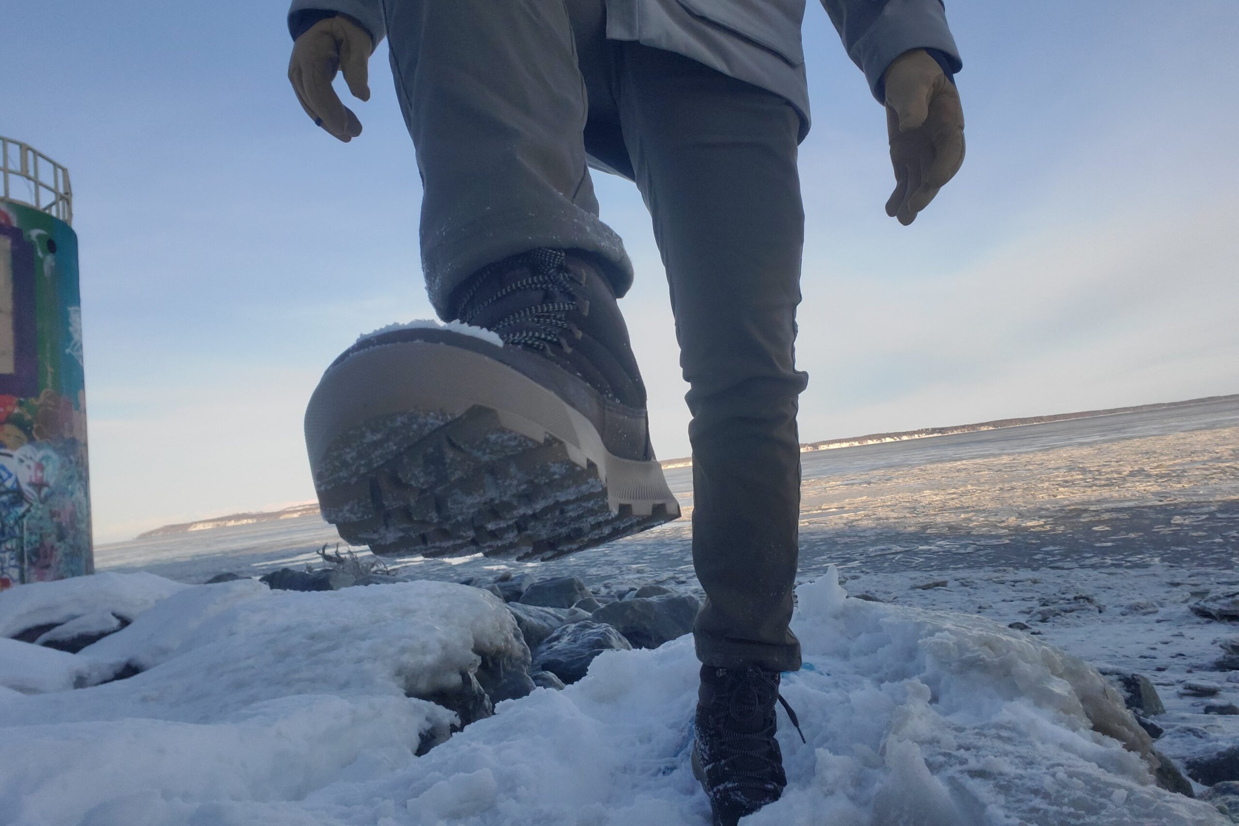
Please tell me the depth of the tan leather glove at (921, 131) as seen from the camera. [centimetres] The depth of the tan leather glove at (921, 131) is 96.6 centimetres.
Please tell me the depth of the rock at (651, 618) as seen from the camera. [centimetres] The depth of the rock at (651, 618) is 171.0 centimetres.
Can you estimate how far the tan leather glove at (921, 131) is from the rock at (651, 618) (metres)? Taking depth into account, the rock at (651, 618) and the tan leather glove at (921, 131) are 1.101 metres apart.
